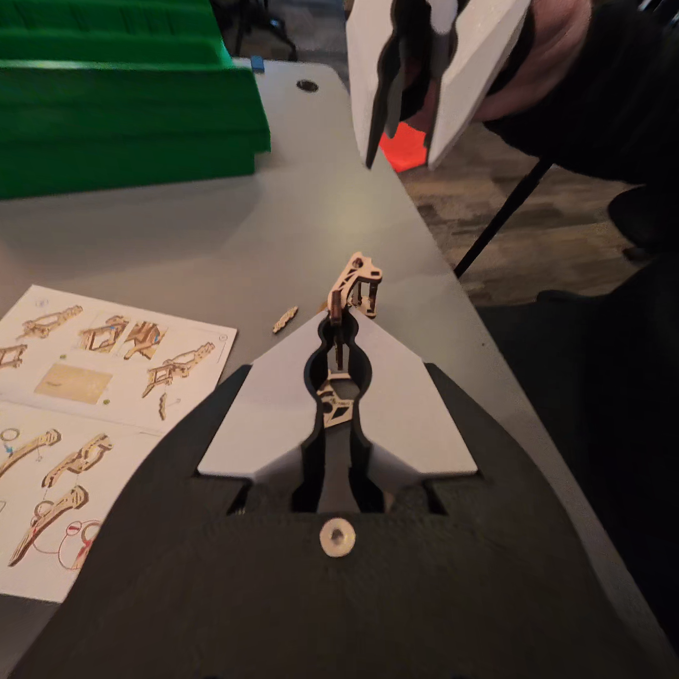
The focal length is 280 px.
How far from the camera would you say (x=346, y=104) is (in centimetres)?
44.0

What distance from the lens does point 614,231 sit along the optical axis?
63.48 inches

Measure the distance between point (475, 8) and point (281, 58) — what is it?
2.60m

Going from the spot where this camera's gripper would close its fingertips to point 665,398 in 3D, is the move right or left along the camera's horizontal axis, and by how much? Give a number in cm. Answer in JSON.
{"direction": "right", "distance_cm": 22.6}

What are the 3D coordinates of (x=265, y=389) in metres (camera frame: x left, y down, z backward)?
(0.022, 0.015, -0.085)

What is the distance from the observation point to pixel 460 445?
0.226 feet

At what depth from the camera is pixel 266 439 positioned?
7.0cm

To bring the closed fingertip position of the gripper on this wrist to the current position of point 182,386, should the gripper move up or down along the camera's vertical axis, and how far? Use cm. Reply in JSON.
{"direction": "down", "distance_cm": 5.0}

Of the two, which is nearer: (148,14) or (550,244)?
(148,14)

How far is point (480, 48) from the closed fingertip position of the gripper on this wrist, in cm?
11.5

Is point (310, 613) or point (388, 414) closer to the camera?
point (310, 613)

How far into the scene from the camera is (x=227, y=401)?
8.1 cm

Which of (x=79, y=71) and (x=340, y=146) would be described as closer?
(x=79, y=71)

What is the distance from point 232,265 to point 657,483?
1.202 ft

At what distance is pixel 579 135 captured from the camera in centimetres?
23.2

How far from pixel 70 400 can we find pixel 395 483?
23.0 centimetres

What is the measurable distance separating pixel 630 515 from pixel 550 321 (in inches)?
6.99

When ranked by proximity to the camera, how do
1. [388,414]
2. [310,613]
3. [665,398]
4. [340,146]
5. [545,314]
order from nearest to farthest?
1. [310,613]
2. [388,414]
3. [665,398]
4. [545,314]
5. [340,146]

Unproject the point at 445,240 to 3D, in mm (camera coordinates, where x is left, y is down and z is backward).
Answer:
(-503, -471, -1352)

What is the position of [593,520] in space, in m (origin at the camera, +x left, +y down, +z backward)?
(-0.191, 0.136, -0.214)

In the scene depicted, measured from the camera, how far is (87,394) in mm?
195

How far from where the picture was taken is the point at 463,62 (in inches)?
4.14

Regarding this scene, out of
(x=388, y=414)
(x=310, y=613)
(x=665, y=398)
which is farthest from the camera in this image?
(x=665, y=398)

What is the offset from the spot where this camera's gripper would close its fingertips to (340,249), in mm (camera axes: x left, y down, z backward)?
(0, -79, -147)

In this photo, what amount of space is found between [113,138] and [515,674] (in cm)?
37.5

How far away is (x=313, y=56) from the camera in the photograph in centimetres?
205.8

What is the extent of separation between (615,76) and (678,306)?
171mm
